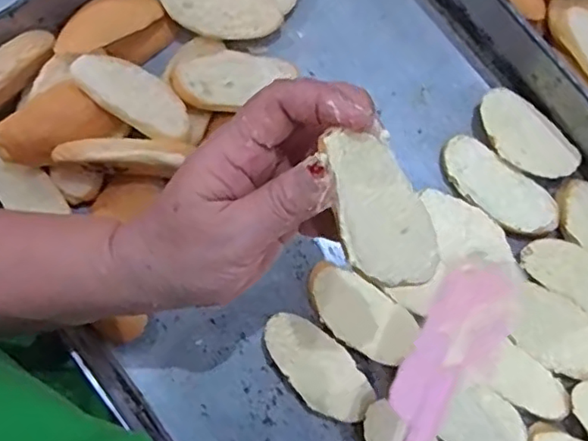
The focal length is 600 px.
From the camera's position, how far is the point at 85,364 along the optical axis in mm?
351

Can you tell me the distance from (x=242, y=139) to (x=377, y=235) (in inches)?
2.87

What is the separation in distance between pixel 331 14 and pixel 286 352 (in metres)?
0.261

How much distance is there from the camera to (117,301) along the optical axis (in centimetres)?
27.9

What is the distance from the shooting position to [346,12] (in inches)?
18.39

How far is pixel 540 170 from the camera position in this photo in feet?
1.390

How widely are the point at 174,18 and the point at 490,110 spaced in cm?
24.0

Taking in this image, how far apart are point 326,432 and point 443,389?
0.444ft

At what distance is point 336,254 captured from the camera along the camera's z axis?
43.5 cm

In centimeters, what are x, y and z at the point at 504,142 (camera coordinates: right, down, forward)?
(15.0, -5.5, 42.7)

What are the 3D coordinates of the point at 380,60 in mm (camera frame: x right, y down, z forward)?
(67, -123, 461)

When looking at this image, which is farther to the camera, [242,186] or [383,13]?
[383,13]

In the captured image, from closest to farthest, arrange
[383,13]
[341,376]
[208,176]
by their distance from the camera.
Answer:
[208,176], [341,376], [383,13]

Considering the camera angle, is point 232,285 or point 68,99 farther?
point 68,99

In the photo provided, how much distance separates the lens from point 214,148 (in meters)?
0.254

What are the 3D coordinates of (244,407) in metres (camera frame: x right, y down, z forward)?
(-0.034, 0.127, 0.407)

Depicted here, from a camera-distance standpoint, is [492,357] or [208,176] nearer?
[208,176]

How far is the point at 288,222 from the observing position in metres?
0.253

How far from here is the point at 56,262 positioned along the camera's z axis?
0.904 feet

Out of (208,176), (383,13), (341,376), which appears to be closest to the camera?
(208,176)

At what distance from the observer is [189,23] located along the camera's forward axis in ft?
1.444

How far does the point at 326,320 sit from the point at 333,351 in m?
0.022

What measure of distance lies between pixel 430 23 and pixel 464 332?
269mm
